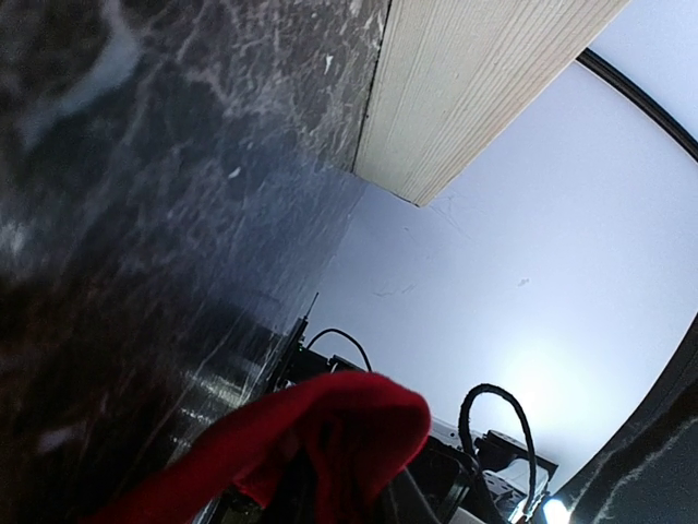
[INFO] lateral and vertical TCP move to the red cloth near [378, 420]: Right: 0.3 inches, then up: 0.8 inches
